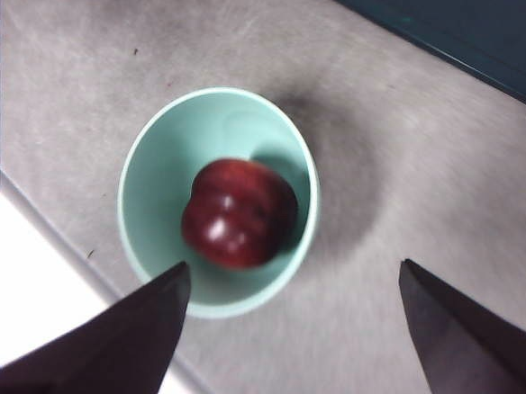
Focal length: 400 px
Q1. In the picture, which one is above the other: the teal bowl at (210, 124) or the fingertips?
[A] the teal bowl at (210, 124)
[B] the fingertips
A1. [A] the teal bowl at (210, 124)

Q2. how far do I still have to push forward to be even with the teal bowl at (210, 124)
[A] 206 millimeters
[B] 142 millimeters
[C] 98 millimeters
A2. [B] 142 millimeters

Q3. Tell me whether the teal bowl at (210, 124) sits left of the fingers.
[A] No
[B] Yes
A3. [B] Yes

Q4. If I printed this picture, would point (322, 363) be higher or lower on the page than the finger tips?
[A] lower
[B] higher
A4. [A] lower

